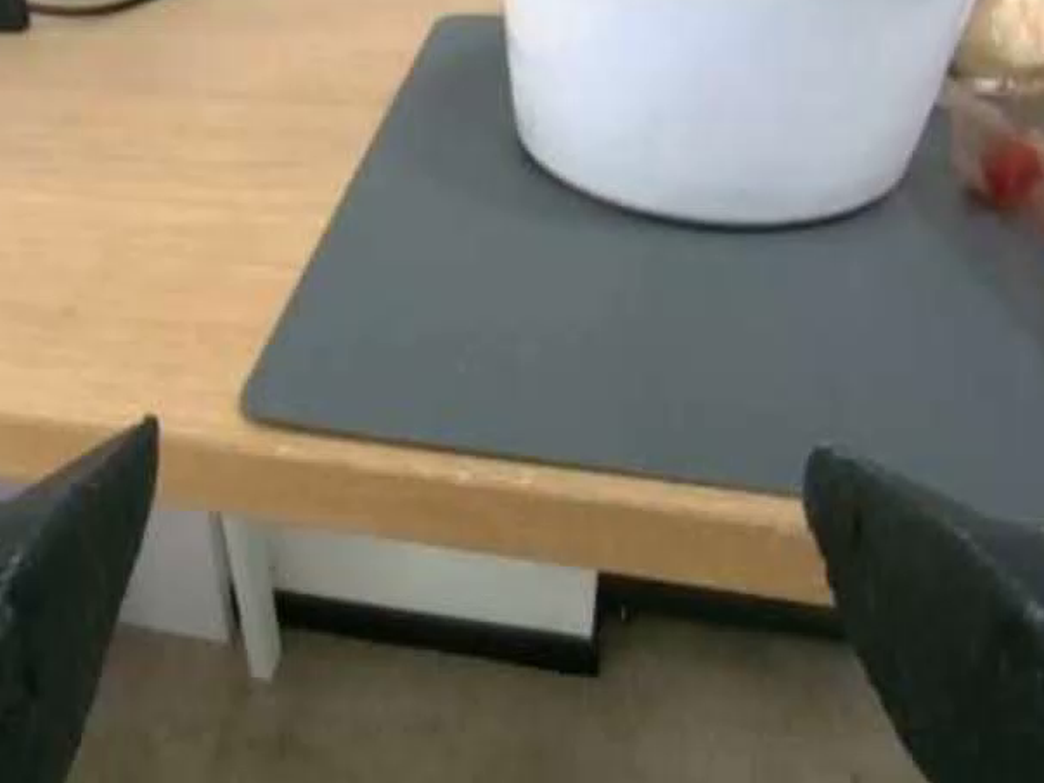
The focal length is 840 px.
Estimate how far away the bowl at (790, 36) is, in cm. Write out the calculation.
Physical size ≈ 18.2 cm
Edges: (506, 36), (960, 36)
Size in pixels = 960 - 506 = 454 px
Depth = focal length × physical size / size in pixels = 840 × 18.2 / 454 = 33.7 cm
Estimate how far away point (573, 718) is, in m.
1.188
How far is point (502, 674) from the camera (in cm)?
124.1
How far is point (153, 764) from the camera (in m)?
1.174
